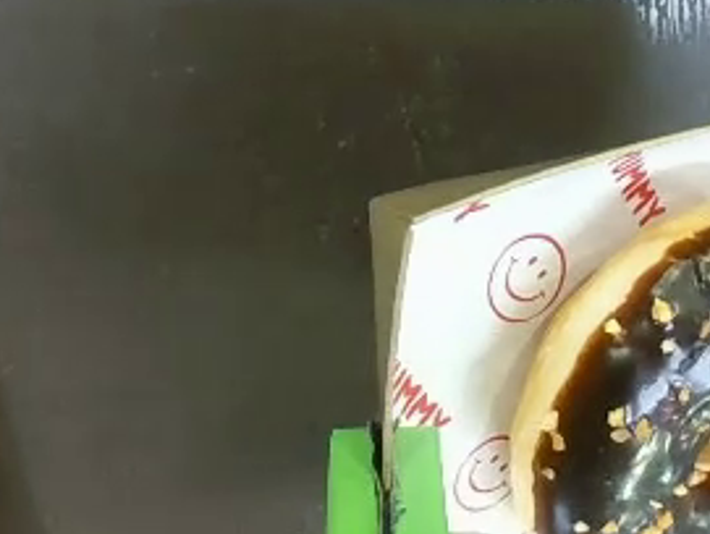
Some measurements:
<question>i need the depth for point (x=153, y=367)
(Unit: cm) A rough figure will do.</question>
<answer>28 cm.</answer>
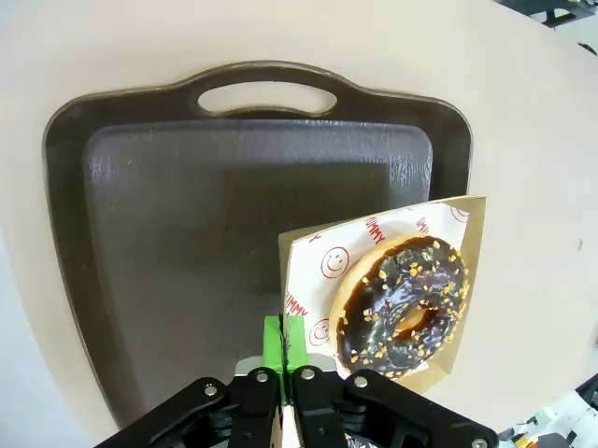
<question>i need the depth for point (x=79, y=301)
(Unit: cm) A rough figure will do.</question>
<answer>21 cm.</answer>
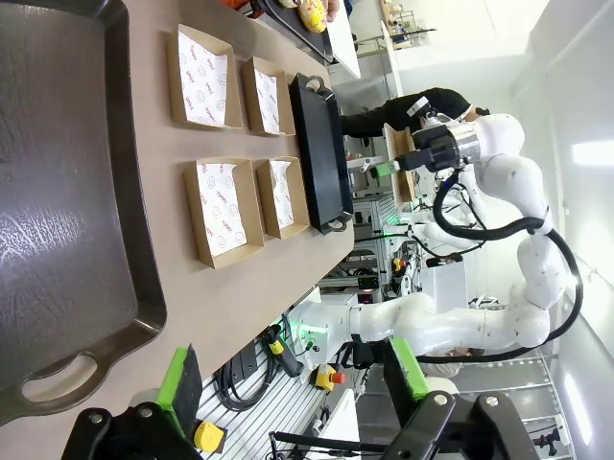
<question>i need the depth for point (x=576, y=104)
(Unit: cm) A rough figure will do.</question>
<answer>226 cm.</answer>
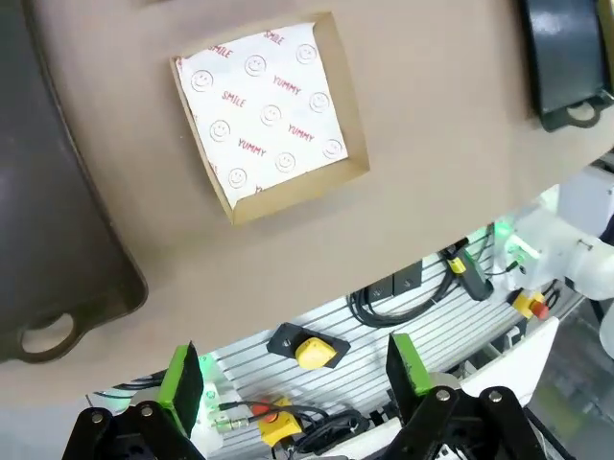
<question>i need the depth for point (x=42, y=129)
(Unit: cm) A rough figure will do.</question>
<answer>22 cm.</answer>
